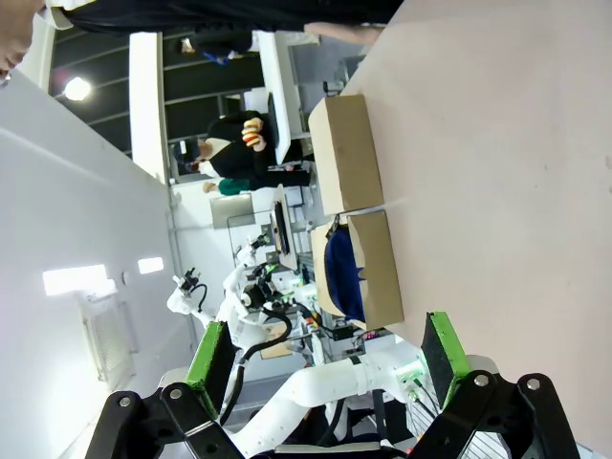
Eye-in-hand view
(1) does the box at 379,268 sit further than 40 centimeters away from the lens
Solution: Yes.
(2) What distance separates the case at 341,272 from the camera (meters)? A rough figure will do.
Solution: 0.77 meters.
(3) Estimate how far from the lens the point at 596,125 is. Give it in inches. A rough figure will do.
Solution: 8 inches.
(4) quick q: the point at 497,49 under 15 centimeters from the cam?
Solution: No.
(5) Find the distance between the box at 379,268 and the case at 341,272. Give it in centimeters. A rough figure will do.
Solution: 10 centimeters.
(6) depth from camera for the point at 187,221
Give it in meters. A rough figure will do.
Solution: 5.69 meters.
